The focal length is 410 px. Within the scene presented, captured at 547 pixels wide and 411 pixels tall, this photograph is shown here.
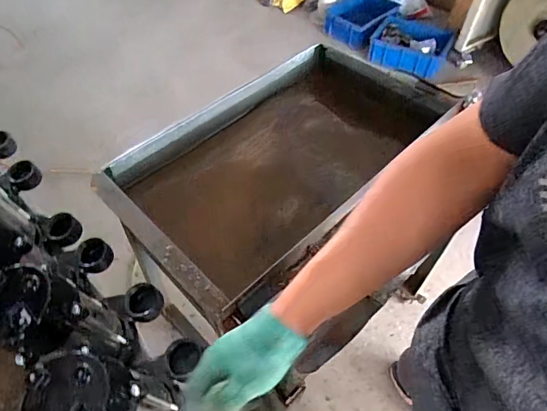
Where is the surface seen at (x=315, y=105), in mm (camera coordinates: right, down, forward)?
(111, -268, 1100)

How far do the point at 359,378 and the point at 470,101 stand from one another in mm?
895

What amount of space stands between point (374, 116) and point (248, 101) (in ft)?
1.08

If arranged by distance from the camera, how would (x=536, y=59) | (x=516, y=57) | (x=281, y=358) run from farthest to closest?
1. (x=516, y=57)
2. (x=281, y=358)
3. (x=536, y=59)

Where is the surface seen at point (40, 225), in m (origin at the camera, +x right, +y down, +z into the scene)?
(-0.402, 0.034, 0.683)

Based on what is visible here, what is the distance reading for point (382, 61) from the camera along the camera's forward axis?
7.879 ft

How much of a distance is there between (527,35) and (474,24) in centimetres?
30.5

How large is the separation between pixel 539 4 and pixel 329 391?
2178 mm

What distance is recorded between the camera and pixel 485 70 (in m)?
2.34

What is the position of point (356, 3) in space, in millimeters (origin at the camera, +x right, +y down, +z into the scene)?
(497, -1219, 2499)

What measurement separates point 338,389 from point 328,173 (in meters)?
0.70

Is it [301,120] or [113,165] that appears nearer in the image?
[113,165]

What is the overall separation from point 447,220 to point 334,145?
2.291 feet

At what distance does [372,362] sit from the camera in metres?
1.36

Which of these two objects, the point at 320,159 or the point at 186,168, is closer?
the point at 186,168

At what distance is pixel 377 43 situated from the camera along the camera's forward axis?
2.36m

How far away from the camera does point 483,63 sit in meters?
2.31

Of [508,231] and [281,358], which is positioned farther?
[281,358]

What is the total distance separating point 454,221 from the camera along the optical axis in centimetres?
42.2

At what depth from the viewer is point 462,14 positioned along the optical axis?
2234 mm

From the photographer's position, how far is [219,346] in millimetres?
422

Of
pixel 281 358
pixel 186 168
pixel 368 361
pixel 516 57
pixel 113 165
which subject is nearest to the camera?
pixel 281 358

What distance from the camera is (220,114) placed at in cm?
100.2
